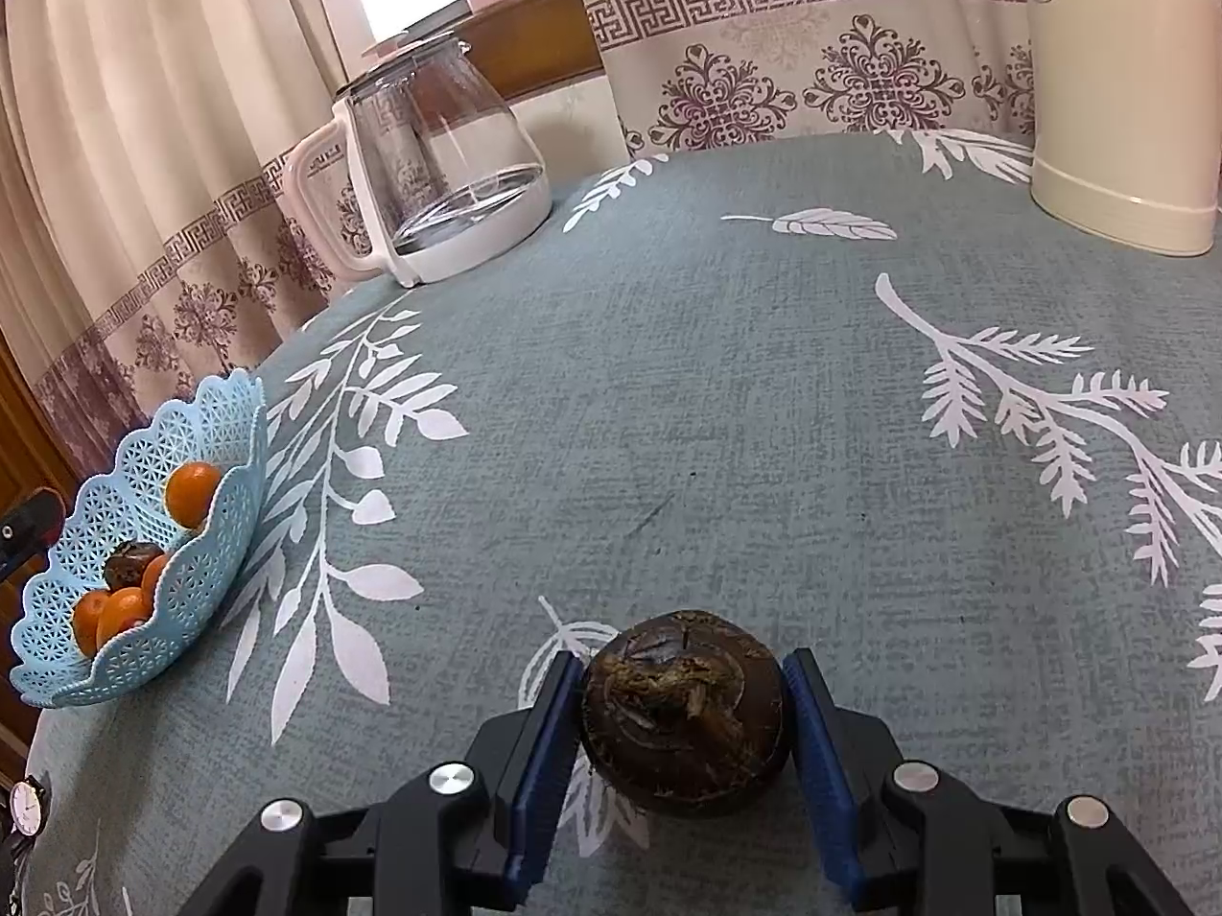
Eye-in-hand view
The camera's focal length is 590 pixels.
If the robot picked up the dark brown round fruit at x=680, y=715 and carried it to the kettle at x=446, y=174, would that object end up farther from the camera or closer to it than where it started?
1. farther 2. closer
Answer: 1. farther
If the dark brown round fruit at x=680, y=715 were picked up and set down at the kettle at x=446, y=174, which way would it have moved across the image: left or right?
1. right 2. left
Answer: 2. left
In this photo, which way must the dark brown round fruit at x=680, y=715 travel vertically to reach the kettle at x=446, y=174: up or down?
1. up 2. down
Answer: 1. up
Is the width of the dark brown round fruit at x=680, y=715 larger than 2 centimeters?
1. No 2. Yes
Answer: 2. Yes
